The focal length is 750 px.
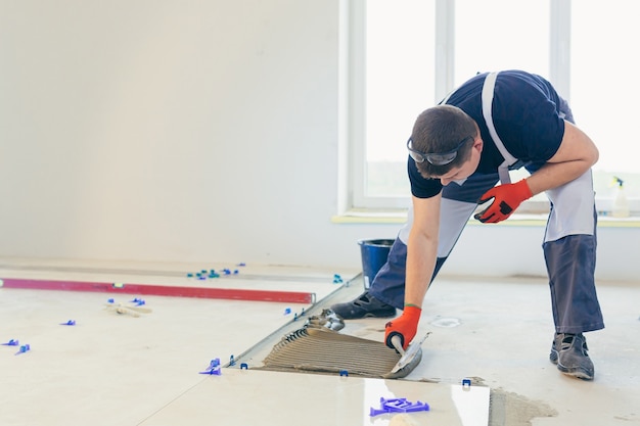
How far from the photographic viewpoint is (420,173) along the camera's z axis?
2.02m

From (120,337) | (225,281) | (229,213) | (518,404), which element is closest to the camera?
(518,404)

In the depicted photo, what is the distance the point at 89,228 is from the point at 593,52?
315cm

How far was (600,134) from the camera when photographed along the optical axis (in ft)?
13.8

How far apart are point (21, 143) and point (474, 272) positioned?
9.45 ft

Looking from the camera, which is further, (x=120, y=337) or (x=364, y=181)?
(x=364, y=181)

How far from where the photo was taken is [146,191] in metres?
4.52

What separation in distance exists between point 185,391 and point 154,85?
113 inches

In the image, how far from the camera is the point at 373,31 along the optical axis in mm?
4469

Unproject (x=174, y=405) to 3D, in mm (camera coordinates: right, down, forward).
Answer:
(-355, 469, 1822)

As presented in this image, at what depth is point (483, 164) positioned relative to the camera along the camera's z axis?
87.6 inches

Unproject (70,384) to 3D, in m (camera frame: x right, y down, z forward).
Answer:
(-0.67, 0.46, 2.01)

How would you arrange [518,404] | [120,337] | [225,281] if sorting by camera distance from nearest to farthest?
1. [518,404]
2. [120,337]
3. [225,281]

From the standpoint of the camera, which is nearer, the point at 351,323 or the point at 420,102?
the point at 351,323

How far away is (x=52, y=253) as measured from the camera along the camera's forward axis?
4668mm

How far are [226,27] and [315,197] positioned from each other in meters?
1.12

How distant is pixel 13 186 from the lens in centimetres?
471

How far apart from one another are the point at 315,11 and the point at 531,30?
123cm

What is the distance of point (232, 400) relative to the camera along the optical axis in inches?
73.0

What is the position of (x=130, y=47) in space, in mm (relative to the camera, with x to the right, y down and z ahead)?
(-1138, -994, 4484)

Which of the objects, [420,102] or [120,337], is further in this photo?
[420,102]

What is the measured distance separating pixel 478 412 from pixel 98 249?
334 cm

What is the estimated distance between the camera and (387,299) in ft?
8.89
